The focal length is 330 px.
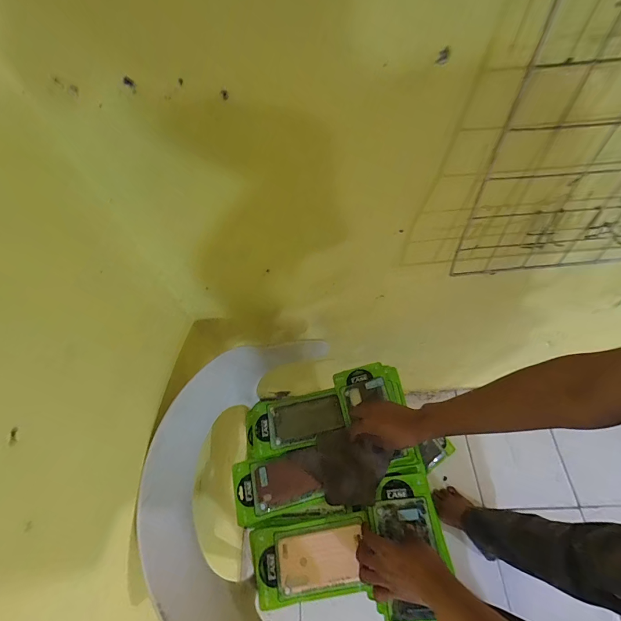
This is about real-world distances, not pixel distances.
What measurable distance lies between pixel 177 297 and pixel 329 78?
1.526 feet

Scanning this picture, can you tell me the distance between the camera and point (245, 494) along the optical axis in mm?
666

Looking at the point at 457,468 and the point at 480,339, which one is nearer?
the point at 480,339

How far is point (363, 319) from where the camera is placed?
76.8 centimetres

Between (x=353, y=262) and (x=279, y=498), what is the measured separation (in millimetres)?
483

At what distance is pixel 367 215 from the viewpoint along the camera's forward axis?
49.7 cm

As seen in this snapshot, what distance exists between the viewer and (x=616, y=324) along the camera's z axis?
0.794 m

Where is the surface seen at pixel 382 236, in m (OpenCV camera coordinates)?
(0.115, -0.119, 0.534)

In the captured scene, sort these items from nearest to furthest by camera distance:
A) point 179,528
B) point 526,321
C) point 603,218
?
point 603,218 < point 179,528 < point 526,321

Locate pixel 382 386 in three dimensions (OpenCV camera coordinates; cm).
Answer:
(15.9, 16.8, 72.8)

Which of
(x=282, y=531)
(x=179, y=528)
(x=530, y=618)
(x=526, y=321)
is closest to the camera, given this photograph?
(x=179, y=528)

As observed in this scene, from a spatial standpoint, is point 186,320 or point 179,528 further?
point 186,320

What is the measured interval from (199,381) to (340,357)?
1.388 feet

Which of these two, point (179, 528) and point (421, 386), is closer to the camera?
point (179, 528)

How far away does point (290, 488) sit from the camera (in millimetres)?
661

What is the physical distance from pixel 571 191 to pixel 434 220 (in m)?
0.180

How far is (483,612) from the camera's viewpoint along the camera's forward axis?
393 mm

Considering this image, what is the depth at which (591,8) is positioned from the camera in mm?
278

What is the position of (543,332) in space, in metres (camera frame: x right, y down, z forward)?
(0.611, 0.059, 0.868)

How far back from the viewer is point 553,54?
12.22 inches

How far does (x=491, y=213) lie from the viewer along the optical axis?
49.4cm

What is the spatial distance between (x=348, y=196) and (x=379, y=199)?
4.3cm

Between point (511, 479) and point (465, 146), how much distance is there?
1214mm
